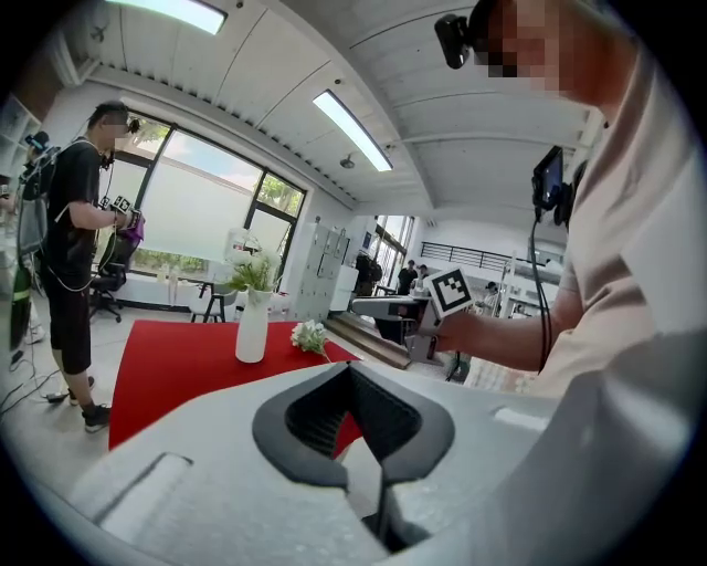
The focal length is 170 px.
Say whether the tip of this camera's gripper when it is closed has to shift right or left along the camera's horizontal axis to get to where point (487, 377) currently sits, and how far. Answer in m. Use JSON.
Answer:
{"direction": "right", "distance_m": 1.145}

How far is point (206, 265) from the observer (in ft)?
7.460

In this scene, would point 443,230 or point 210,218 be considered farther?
point 443,230

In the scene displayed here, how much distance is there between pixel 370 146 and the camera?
4.987 feet

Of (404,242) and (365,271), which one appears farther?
(404,242)

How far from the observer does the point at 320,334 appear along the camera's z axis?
694mm

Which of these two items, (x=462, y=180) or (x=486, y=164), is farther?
(x=462, y=180)

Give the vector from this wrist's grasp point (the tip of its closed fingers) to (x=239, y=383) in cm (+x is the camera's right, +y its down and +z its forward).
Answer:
(-30.0, 22.0, 24.7)

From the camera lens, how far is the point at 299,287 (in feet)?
9.370

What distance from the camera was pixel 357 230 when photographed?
4282 mm

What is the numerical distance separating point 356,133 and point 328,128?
0.720m

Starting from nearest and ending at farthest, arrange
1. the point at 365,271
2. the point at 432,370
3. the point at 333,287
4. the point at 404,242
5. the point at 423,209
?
the point at 432,370 → the point at 423,209 → the point at 333,287 → the point at 365,271 → the point at 404,242

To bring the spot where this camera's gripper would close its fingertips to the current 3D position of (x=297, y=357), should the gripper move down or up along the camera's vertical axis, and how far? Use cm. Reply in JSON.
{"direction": "down", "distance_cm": 23.9}

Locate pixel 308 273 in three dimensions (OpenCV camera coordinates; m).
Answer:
(-0.716, -0.120, 2.929)

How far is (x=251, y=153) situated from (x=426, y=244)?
548.6 cm

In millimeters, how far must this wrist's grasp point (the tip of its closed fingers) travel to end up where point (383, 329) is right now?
196

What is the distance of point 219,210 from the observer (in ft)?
7.209

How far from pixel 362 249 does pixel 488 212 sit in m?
3.086

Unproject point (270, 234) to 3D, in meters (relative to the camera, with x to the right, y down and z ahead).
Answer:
(-1.513, -0.874, 2.985)

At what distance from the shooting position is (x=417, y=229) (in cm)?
493.9

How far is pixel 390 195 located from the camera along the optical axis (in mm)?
3197

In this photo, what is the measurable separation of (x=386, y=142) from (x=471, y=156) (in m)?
1.082

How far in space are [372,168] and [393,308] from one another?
2.935m

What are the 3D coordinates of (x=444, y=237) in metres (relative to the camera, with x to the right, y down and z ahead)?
(3.233, -1.463, 5.115)

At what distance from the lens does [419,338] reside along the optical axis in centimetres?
24.7

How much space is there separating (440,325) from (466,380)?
1554 millimetres

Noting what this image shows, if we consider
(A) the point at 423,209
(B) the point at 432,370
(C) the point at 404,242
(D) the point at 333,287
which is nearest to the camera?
(B) the point at 432,370
